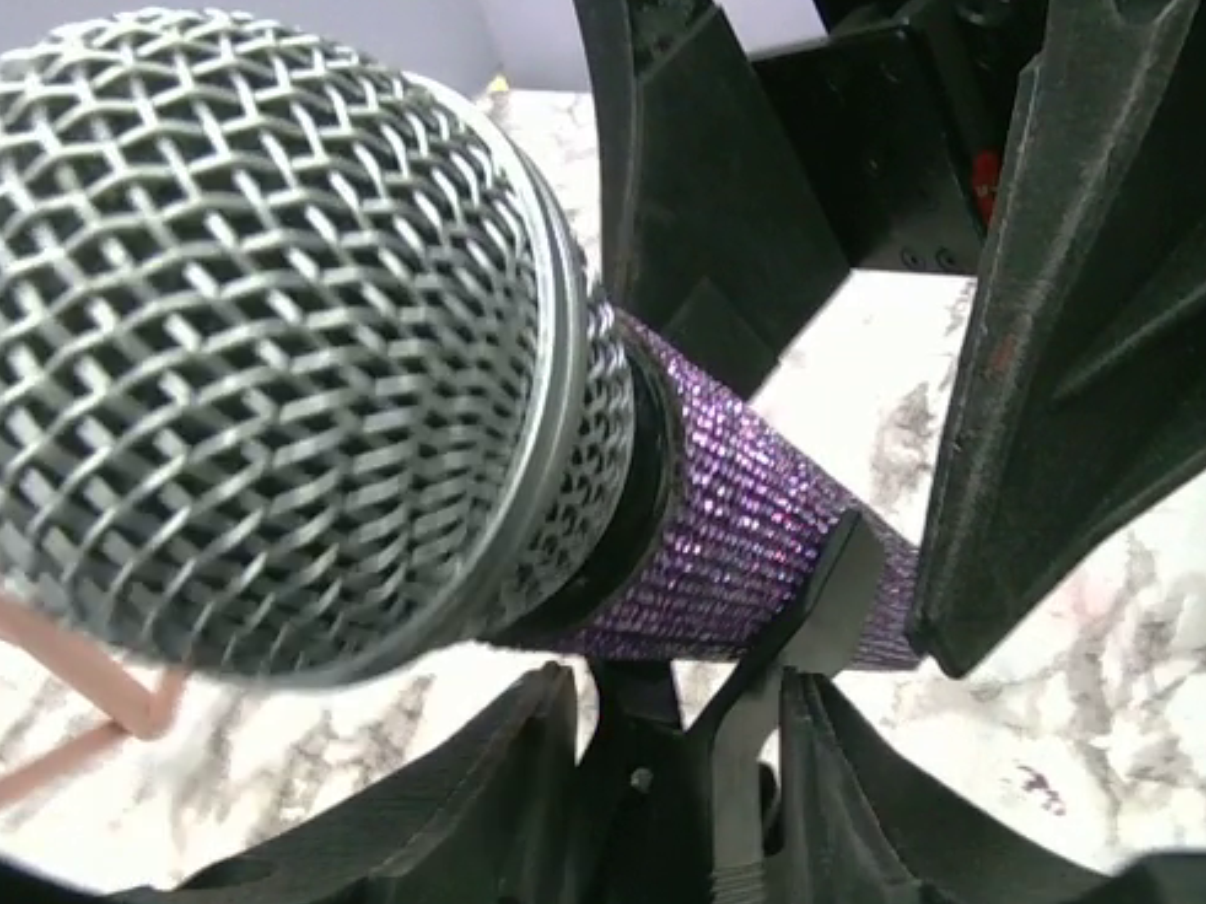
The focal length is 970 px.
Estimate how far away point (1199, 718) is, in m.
0.397
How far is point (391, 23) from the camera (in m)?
0.786
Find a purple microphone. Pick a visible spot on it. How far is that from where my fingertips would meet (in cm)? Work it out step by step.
Where the fingertips would meet: at (676, 696), depth ~ 14.9 cm
Purple microphone: at (295, 409), depth ~ 5.6 cm
Ahead = object depth - fingertip depth = 5.6 - 14.9 = -9.3 cm
Right of the fingertips ~ -1.8 cm
Down from the fingertips ~ -2.9 cm
Straight-line distance = sqrt(ahead**2 + right**2 + down**2) = sqrt((-9.3)**2 + (-1.8)**2 + (-2.9)**2) = 9.9 cm
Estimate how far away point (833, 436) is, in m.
0.533
